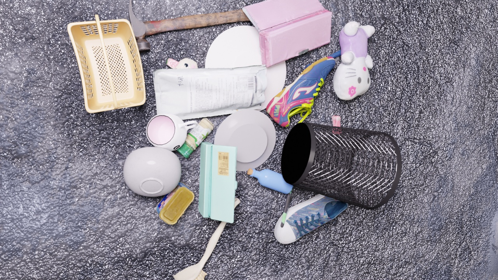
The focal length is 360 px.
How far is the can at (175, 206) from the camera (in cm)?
88.7
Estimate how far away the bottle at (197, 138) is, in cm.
89.9
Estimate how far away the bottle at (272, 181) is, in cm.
97.6
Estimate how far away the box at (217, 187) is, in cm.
88.1
